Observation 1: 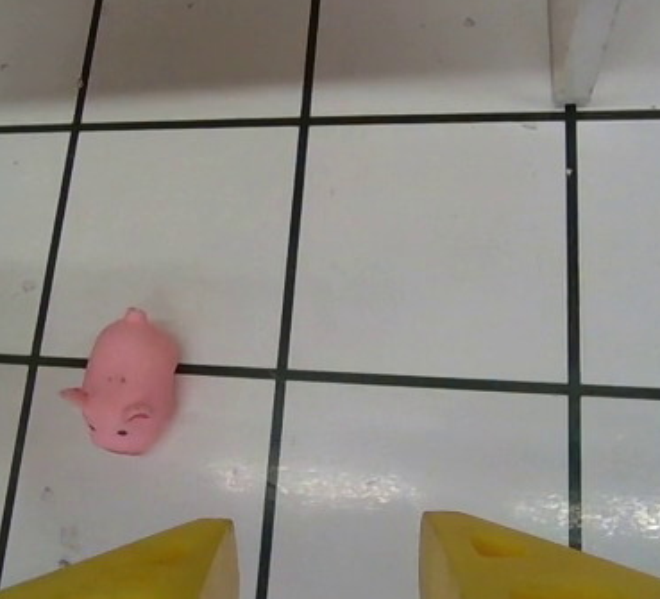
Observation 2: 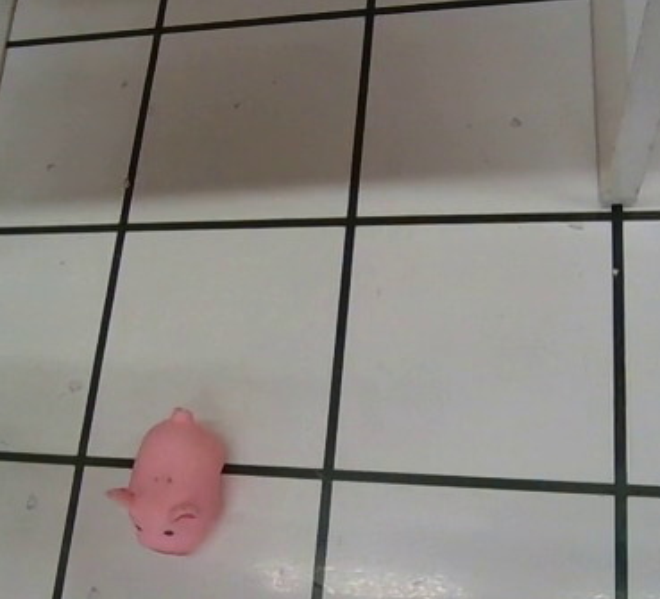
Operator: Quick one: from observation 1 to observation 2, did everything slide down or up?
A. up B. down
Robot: B
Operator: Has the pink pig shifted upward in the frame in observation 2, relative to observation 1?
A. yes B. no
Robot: B
